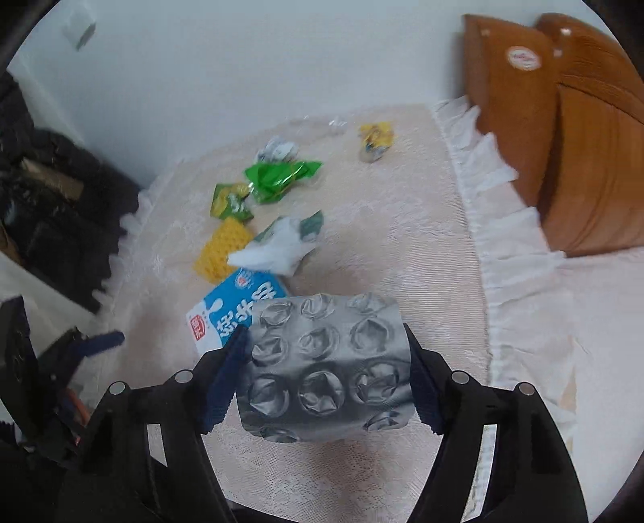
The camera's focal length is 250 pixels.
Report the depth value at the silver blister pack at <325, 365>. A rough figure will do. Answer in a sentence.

In camera coordinates, the silver blister pack at <325, 365> has a depth of 9 cm.

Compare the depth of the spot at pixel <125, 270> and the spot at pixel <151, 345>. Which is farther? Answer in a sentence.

Between the spot at pixel <125, 270> and the spot at pixel <151, 345>, the more distant from the lens is the spot at pixel <125, 270>.

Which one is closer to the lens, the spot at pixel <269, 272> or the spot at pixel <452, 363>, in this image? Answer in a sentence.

Of the spot at pixel <269, 272> and the spot at pixel <452, 363>, the lower depth value goes to the spot at pixel <452, 363>.

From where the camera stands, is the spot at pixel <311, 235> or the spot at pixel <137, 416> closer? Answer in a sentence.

Between the spot at pixel <311, 235> and the spot at pixel <137, 416>, the one closer to the camera is the spot at pixel <137, 416>.

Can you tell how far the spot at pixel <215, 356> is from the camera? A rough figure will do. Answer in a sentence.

The spot at pixel <215, 356> is at a depth of 9 cm.

